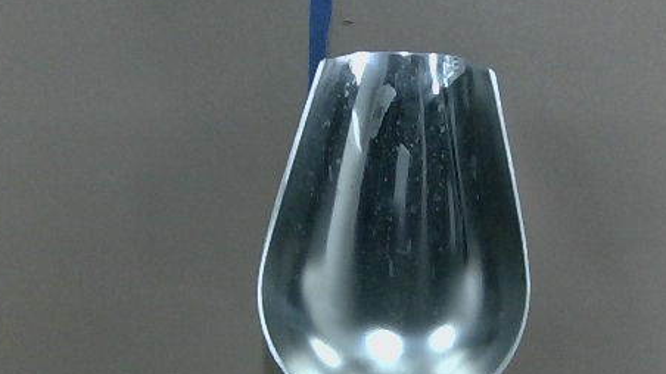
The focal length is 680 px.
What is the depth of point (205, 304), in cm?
29.2
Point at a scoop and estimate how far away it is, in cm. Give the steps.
Position in the image: (394, 281)
Opposite edges: (258, 298), (528, 298)
Span in pixels = 528 − 258 = 270 px
Actual span ≈ 10.7 cm
Depth = focal length × actual span / span in pixels = 680 × 10.7 / 270 = 26.9 cm
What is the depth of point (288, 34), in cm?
29.5
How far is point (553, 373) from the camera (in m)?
0.28
